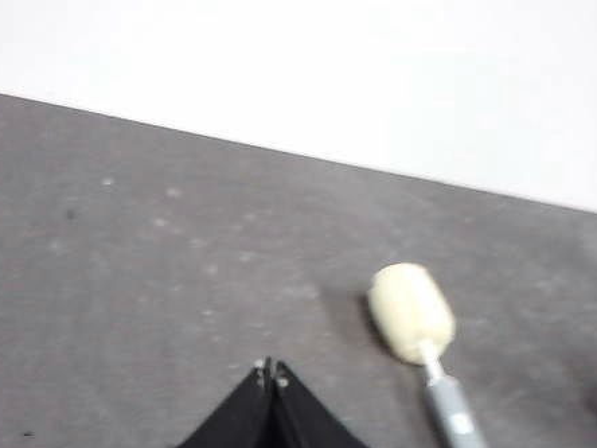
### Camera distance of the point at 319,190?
Roughly 73.8 cm.

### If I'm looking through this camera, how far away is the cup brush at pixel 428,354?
Roughly 44.7 cm.

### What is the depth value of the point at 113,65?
Roughly 72.5 cm.

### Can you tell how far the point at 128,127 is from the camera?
Roughly 74.0 cm.

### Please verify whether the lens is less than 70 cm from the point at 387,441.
Yes.

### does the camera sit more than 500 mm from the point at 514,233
Yes.

